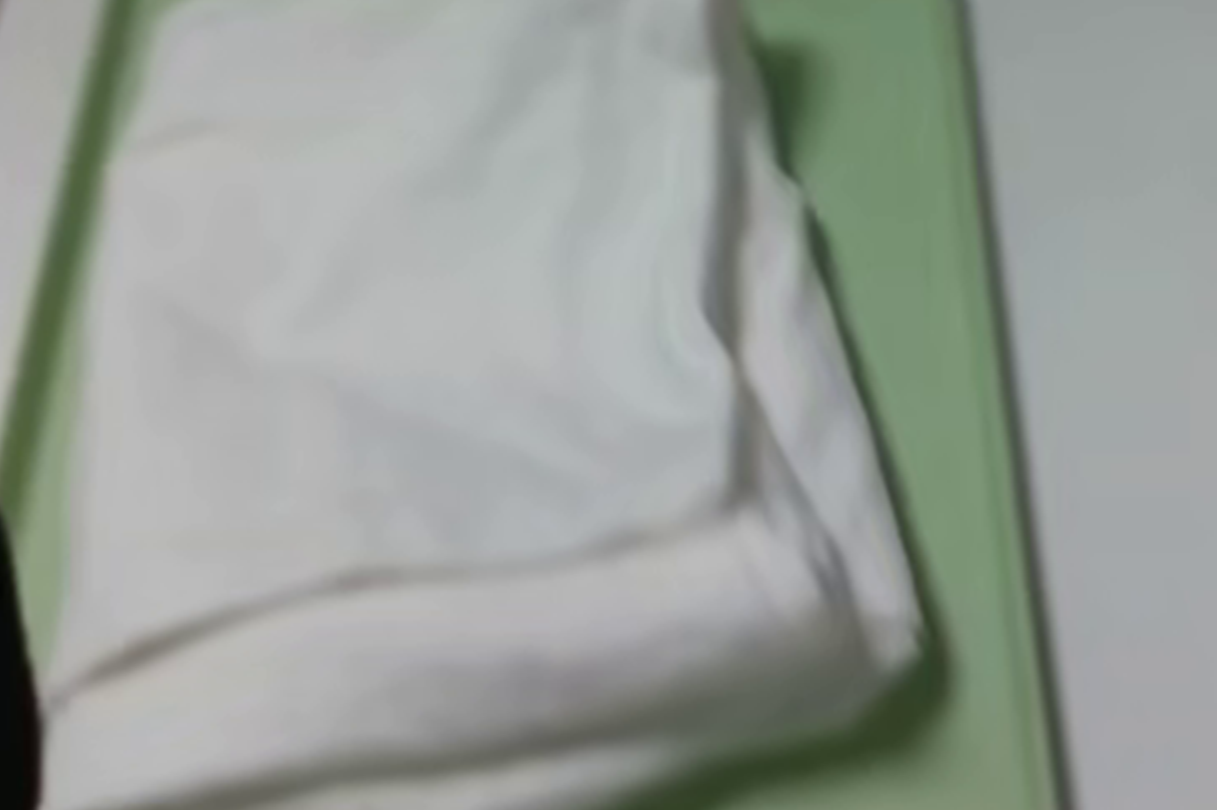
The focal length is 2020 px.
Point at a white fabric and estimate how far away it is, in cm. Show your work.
Location: (478, 508)
Edges: (73, 482), (834, 327)
Size in pixels = √((834 - 73)² + (482 - 327)²) = 777 px
Actual size ≈ 17.9 cm
Depth = focal length · actual size / size in pixels = 2020 · 17.9 / 777 = 46.5 cm
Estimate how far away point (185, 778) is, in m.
0.419
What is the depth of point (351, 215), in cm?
50.3
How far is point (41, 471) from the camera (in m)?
0.487
